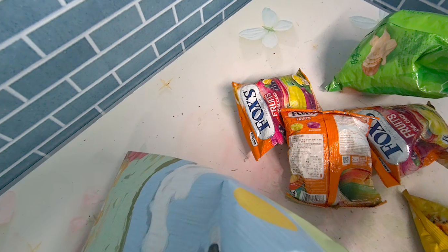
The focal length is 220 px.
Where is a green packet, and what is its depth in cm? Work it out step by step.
Location: (418, 57)
Edge pixels: (410, 95), (416, 11)
Span in the image = √((416 - 410)² + (95 - 11)²) = 84 px
Actual span ≈ 11.9 cm
Depth = focal length × actual span / span in the image = 220 × 11.9 / 84 = 31.2 cm
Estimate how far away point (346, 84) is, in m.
0.379
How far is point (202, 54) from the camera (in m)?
0.473
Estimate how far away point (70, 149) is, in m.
0.401
